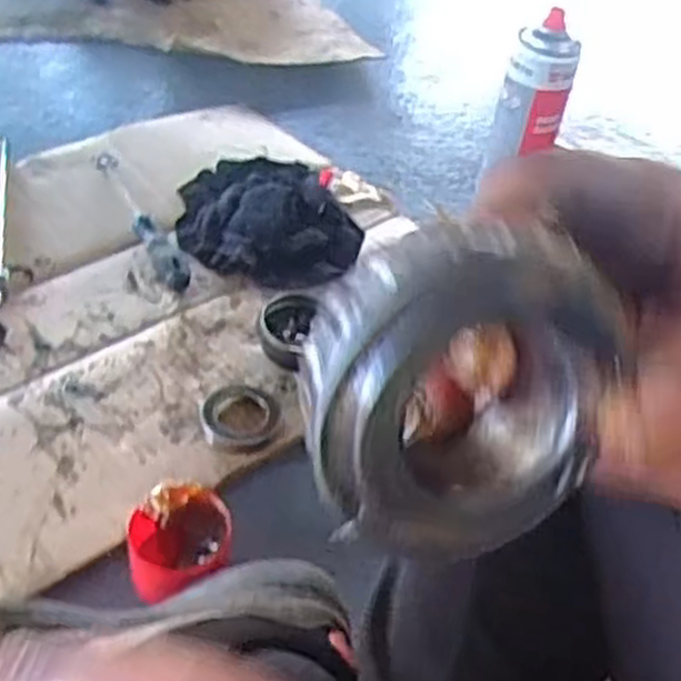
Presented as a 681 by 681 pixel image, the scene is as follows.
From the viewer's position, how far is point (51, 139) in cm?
95.6

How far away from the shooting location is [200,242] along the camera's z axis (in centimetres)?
82.3

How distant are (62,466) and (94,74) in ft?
2.009

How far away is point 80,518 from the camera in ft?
1.989

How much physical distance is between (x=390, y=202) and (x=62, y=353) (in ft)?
1.261

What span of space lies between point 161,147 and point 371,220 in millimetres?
236

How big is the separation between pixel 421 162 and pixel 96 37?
1.557ft

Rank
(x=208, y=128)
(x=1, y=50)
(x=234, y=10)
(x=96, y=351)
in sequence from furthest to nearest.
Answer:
(x=234, y=10)
(x=1, y=50)
(x=208, y=128)
(x=96, y=351)

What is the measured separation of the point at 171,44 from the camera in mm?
1100

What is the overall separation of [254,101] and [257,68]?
1.55 inches

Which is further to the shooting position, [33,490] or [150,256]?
[150,256]

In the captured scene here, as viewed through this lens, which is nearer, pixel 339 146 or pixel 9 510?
pixel 9 510

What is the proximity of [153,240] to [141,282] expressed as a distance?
44 millimetres

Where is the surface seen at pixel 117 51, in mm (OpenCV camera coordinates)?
(-286, -369, 1110)

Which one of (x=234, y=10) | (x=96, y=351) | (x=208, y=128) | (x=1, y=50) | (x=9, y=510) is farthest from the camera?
(x=234, y=10)

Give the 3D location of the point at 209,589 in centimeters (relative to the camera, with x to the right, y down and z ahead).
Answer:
(-7.5, 14.1, 50.2)

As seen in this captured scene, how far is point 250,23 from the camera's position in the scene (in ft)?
3.879

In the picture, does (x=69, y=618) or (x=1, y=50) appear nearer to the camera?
(x=69, y=618)

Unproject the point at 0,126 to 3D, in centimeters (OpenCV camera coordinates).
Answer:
(-37.7, -23.8, 96.1)

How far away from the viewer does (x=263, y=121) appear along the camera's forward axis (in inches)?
40.14

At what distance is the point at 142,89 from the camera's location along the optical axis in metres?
1.078

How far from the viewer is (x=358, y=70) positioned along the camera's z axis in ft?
3.554

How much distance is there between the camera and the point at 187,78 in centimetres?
106.6
